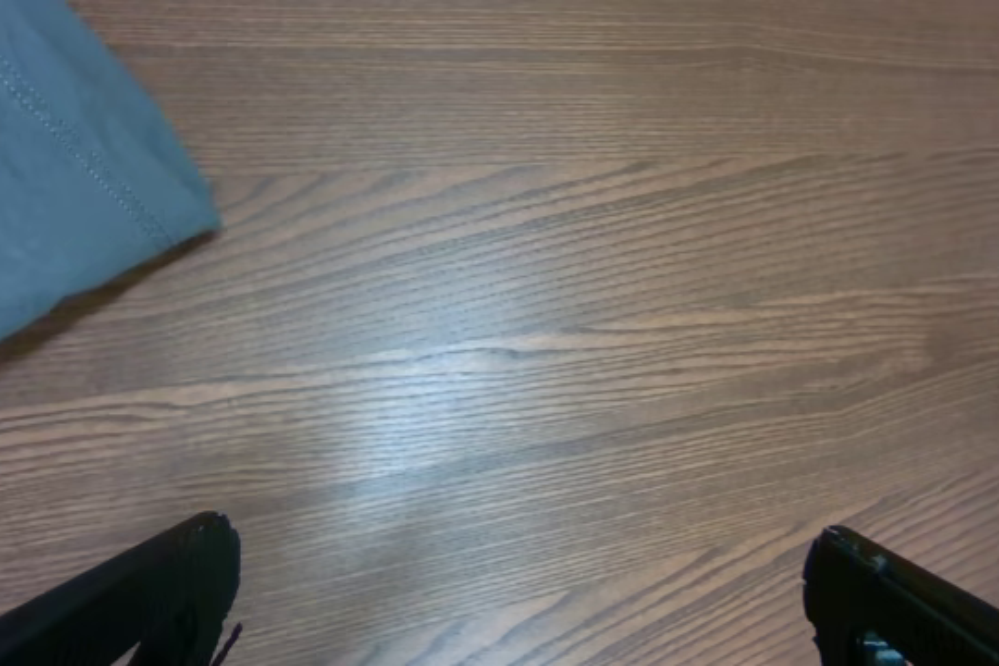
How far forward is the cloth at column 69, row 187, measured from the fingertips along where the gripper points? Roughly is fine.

Around 21 centimeters

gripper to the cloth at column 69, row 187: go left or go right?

Left

